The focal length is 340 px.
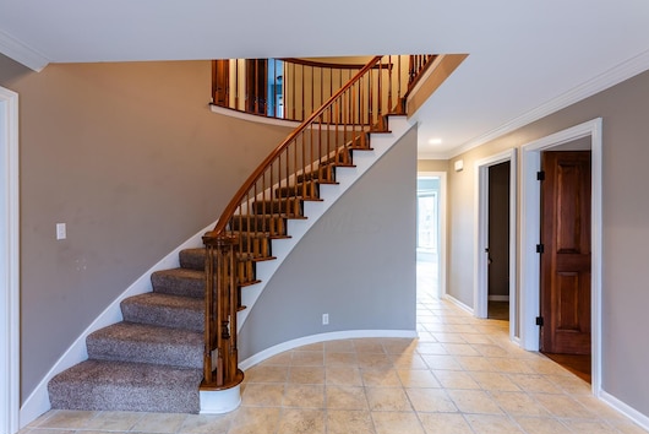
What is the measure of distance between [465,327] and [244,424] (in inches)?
120

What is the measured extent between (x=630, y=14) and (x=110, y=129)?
346cm

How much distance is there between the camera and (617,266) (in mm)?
2556

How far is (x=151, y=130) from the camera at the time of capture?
3.18 meters

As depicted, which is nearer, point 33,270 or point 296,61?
point 33,270

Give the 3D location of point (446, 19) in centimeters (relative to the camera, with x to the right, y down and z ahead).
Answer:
(62, -102, 183)

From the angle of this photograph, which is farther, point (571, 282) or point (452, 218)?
point (452, 218)

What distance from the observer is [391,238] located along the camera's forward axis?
384cm

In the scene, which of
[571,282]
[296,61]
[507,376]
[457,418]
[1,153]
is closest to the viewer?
[1,153]

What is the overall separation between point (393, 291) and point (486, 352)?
1.06 m

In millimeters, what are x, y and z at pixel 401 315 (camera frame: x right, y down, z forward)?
(843, 1106, 3876)

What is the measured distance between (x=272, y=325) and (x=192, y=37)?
2.52 metres

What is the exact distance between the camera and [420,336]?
3922 millimetres

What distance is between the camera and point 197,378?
7.65ft

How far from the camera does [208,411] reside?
7.48ft

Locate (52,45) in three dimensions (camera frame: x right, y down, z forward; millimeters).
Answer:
(-1647, -1029, 1977)

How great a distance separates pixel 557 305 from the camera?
356 centimetres

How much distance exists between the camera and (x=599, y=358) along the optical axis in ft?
8.82

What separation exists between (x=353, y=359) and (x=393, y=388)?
588 mm

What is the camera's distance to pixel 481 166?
4.58m

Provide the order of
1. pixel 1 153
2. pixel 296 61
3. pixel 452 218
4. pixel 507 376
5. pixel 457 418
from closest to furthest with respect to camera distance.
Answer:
pixel 1 153
pixel 457 418
pixel 507 376
pixel 296 61
pixel 452 218

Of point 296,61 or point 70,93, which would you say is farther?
point 296,61

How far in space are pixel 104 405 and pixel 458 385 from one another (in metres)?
2.65
